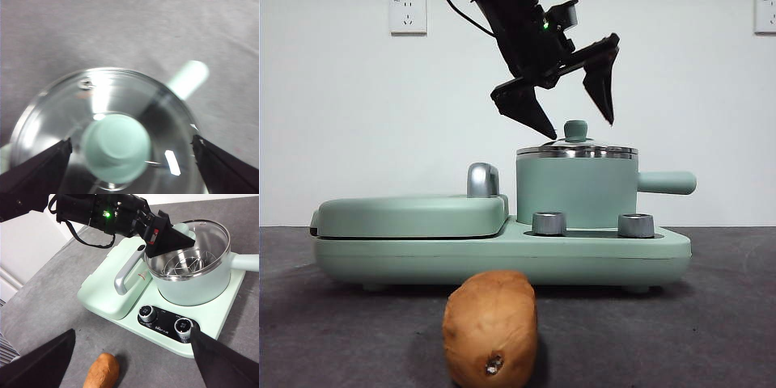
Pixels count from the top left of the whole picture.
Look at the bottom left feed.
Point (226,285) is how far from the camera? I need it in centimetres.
Close to 35.2 cm.

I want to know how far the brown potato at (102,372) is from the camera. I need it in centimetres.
The depth is 36.1 cm.

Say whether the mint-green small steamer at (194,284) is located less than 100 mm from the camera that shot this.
No

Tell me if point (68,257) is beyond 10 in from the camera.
Yes

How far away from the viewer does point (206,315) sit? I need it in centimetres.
The depth is 34.0 cm.

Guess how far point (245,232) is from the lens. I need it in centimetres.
About 50.7 cm from the camera.

